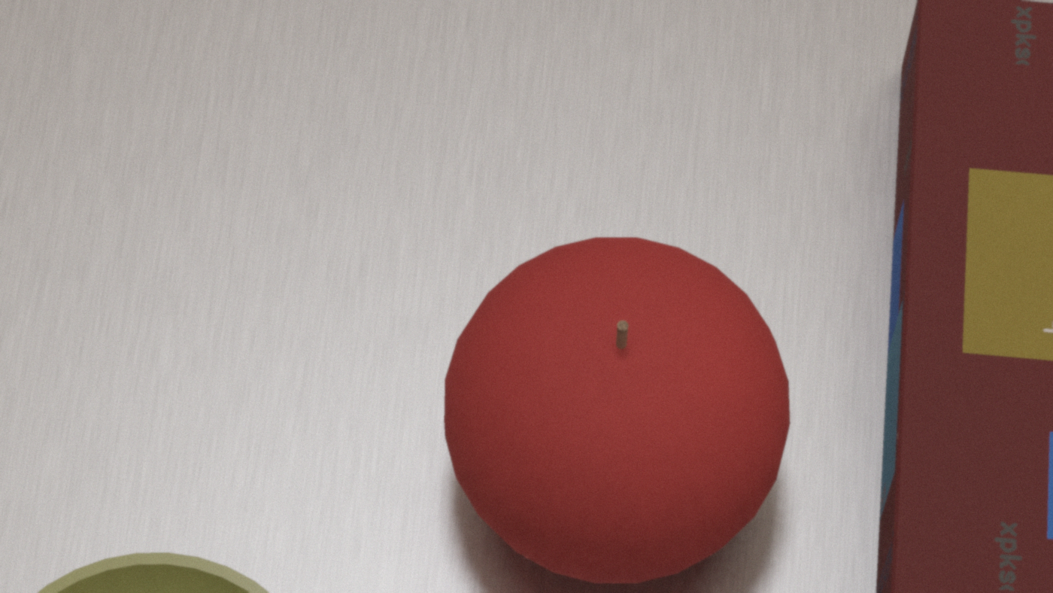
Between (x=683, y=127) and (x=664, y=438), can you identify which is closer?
(x=664, y=438)

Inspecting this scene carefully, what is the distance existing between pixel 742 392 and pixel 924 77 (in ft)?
0.369

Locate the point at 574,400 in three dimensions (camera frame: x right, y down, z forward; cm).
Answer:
(1.1, 2.4, 68.7)

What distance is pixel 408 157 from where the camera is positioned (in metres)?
0.797

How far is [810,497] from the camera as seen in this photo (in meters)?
0.757

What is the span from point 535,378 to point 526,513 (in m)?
0.032

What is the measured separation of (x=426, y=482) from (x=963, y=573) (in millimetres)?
138

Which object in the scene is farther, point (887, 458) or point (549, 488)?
point (887, 458)

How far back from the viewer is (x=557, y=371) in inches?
27.16

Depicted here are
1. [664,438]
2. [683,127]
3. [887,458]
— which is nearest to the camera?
[664,438]

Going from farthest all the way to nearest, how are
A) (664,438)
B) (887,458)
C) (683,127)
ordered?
(683,127) → (887,458) → (664,438)

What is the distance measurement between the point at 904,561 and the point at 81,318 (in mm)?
221

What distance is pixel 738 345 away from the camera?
69.9 centimetres

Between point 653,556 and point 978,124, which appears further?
point 978,124

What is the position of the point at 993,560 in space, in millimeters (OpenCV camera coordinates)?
(109, 61, 707)

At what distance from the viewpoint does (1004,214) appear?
74.5cm

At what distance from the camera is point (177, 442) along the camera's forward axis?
30.02 inches

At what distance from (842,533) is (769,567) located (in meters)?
0.020

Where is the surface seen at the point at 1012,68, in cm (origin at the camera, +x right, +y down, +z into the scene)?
(12.2, -5.7, 76.2)

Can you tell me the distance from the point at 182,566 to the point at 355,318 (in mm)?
88

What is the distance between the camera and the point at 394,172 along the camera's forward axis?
79.5 centimetres

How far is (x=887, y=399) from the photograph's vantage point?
0.759 metres

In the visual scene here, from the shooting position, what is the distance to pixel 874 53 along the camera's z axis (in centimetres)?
81.1
